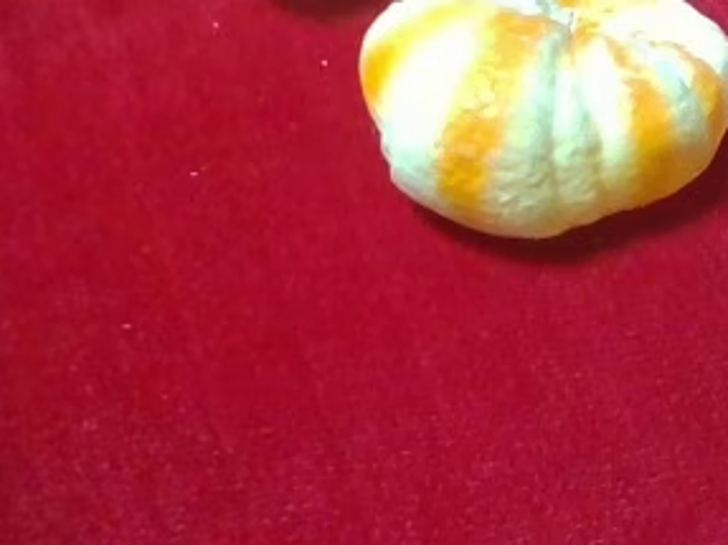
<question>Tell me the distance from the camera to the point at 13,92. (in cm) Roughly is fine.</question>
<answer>46 cm</answer>
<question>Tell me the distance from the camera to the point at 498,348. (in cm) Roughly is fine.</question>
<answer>40 cm</answer>
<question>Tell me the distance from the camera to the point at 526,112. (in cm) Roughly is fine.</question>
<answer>39 cm</answer>
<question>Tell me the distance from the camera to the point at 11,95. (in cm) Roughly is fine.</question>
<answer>46 cm</answer>
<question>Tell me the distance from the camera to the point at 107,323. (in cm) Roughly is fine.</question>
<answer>42 cm</answer>
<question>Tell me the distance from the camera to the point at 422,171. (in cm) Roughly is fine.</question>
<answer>41 cm</answer>
